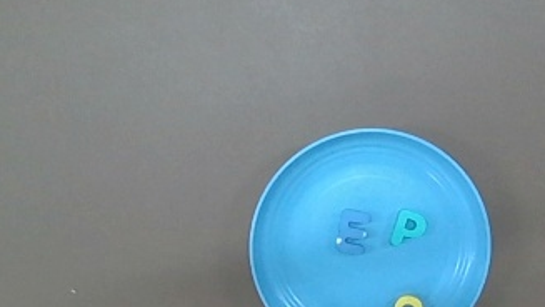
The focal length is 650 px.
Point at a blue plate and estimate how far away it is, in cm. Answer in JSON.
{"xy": [372, 239], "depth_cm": 54.4}
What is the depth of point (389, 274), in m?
0.55
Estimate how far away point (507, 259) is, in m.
0.56
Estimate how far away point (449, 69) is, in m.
0.53
